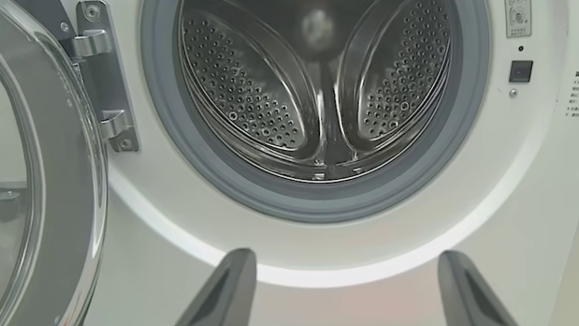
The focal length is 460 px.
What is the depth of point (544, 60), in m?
0.421
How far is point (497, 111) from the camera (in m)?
0.447
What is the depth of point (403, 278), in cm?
53.6
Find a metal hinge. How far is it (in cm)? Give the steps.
Pixel: (94, 48)
Edge pixels: (83, 1), (116, 150)
Size in pixels = sqrt((116 - 83)^2 + (150 - 1)^2) = 153 px
Physical size ≈ 13.1 cm
Distance = focal length * physical size / size in pixels = 460 * 13.1 / 153 = 39.4 cm
